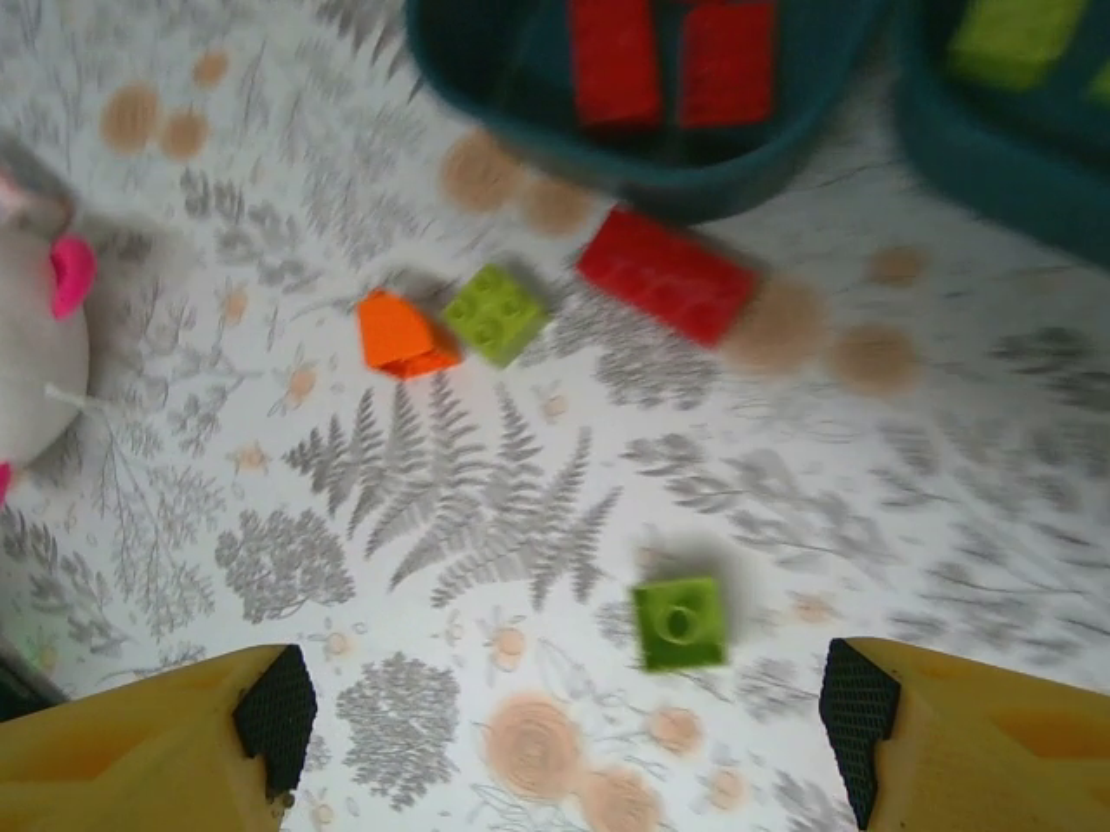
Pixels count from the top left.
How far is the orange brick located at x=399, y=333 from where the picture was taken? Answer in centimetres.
27.6 centimetres
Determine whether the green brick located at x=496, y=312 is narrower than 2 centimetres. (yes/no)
no
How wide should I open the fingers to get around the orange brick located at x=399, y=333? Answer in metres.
0.028 metres
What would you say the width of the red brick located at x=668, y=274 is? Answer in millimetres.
34 millimetres
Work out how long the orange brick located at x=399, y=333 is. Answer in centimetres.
4.1 centimetres
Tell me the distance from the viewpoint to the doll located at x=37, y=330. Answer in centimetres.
30.2 centimetres
